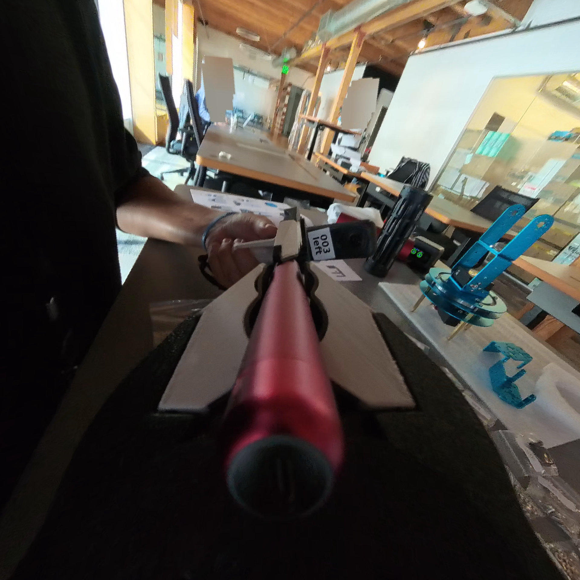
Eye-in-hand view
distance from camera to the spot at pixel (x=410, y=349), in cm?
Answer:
It's about 7.9 cm away.
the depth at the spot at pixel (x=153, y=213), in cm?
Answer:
Close to 36.5 cm.
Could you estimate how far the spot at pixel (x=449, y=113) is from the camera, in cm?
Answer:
452.6 cm or so.
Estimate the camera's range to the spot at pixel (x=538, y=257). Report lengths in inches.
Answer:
It's roughly 131.5 in from the lens.
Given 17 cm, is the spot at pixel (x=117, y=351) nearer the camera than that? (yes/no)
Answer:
no
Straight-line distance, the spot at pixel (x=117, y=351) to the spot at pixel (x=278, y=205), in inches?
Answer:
Looks like 23.5 in.
